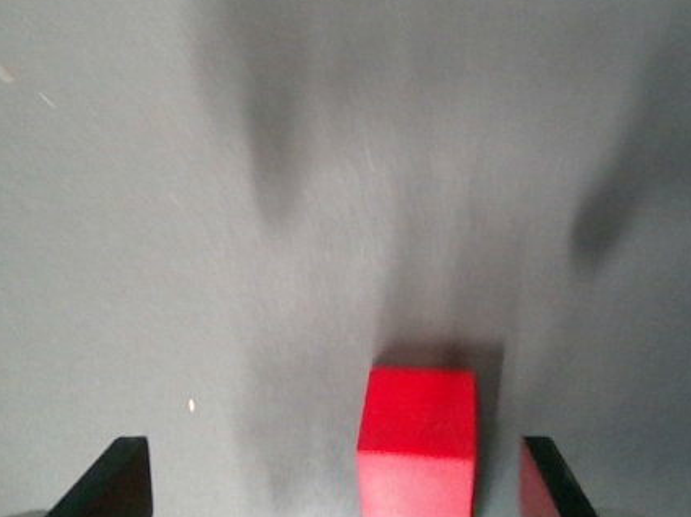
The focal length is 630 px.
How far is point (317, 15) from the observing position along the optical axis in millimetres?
145

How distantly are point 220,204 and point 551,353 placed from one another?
0.110 metres

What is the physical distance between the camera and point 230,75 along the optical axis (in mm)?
157

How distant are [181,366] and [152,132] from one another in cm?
8.8

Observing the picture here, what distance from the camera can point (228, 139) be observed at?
6.59 inches

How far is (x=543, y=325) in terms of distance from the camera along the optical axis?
7.36 inches

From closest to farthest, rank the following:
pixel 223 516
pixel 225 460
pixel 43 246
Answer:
pixel 43 246 < pixel 225 460 < pixel 223 516

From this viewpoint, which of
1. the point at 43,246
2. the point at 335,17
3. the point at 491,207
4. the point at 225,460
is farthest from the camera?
the point at 225,460

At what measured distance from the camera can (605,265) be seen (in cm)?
17.2

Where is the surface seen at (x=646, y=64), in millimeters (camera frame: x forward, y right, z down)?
(140, 69, -45)

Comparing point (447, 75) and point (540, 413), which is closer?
point (447, 75)

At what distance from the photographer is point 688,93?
0.142 m

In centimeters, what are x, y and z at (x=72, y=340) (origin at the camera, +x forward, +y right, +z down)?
(22.1, -9.5, 2.8)

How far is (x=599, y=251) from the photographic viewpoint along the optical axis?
17.0 centimetres

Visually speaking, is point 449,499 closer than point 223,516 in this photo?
Yes

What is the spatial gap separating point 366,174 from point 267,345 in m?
0.072

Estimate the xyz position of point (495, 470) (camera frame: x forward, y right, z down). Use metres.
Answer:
(0.227, 0.054, 0.076)

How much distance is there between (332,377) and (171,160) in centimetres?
8.9

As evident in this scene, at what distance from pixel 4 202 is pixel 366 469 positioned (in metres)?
0.134

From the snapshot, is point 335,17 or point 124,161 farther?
point 124,161

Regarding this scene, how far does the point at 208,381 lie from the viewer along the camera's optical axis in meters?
0.222

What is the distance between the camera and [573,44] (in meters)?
0.140

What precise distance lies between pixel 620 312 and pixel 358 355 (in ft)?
0.265
